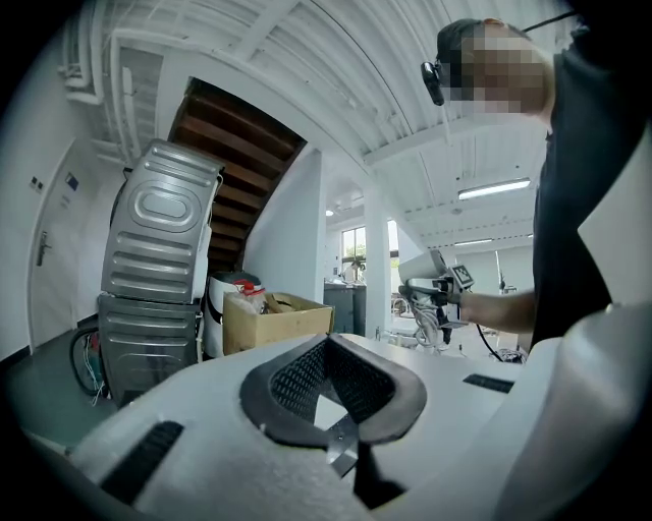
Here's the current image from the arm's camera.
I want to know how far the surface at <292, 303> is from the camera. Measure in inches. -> 49.8 inches
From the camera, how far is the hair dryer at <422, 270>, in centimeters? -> 34.0 centimeters
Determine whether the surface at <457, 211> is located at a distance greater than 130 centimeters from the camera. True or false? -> True
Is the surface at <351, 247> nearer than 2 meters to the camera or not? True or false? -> False
